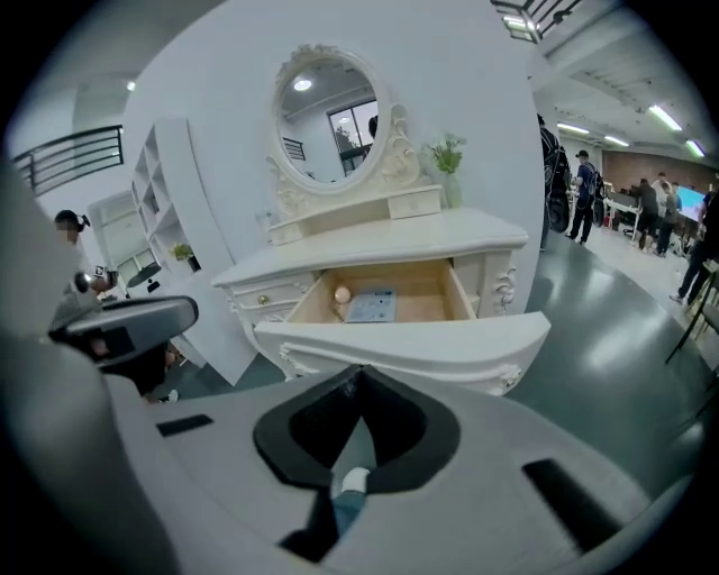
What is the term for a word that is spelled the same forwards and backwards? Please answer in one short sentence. Such a word is called a palindrome.
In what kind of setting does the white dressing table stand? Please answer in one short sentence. It stands against a white wall in a large indoor space where several people are present.
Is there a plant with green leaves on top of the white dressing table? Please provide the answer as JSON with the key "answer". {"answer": "yes"}
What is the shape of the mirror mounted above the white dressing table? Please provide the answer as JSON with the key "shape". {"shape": "oval"}
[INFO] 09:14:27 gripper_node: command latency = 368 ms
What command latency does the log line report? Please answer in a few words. 368 ms
point (307, 157) further than 10 inches from cam
True or false? True.
what is distance of the open drawer at (388, 293) to the camera
Answer in a sentence. The estimated depth of the open drawer at (388, 293) from the camera is 16.6 inches.
